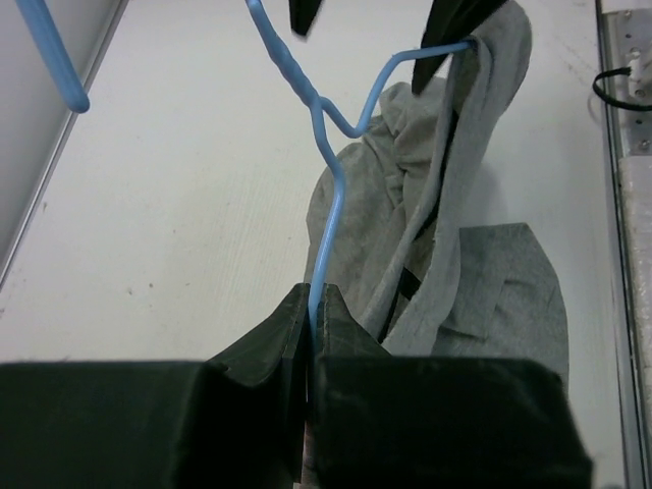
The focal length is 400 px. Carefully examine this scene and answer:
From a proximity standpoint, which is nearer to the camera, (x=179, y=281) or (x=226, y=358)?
(x=226, y=358)

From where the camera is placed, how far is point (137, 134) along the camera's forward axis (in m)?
0.55

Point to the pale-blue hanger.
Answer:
(339, 186)

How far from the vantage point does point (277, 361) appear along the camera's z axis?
7.9 cm

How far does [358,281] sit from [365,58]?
0.31 m

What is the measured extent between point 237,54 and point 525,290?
487 millimetres

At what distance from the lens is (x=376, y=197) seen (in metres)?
0.42

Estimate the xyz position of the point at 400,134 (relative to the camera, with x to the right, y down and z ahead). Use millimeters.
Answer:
(76, -121, 420)

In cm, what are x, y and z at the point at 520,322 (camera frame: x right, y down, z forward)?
(18.3, 6.9, 37.8)

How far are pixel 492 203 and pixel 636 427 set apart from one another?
23.8 cm

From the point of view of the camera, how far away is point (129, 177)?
20.53 inches

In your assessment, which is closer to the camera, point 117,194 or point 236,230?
point 236,230

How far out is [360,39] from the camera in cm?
53.6

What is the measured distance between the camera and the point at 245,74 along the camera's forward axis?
549 millimetres

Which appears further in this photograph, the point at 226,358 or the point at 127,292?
the point at 127,292

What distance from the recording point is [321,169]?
1.564 feet

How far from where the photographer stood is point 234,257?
45.6 cm

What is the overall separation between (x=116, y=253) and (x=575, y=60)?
60.1cm
